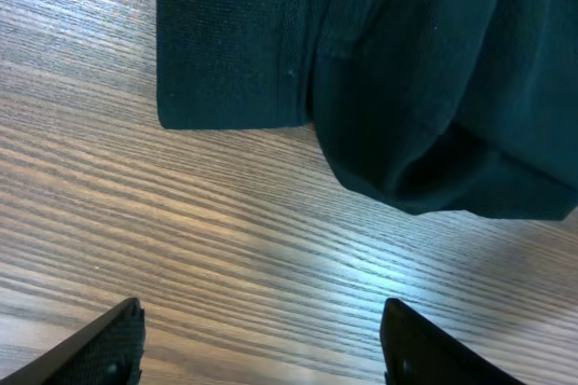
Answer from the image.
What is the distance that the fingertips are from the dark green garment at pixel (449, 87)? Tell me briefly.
Measured from the fingertips, the dark green garment at pixel (449, 87) is 12.0 centimeters away.
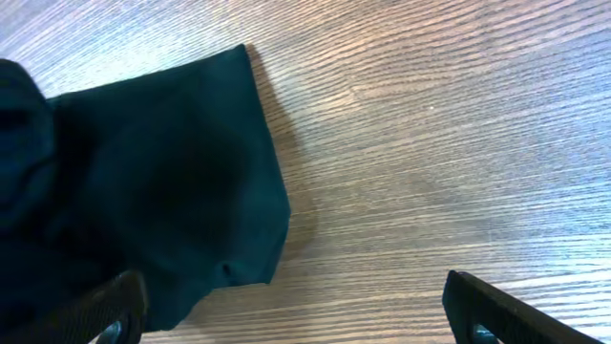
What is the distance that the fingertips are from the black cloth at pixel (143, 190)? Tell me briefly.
Measured from the fingertips, the black cloth at pixel (143, 190) is 14.9 centimeters away.
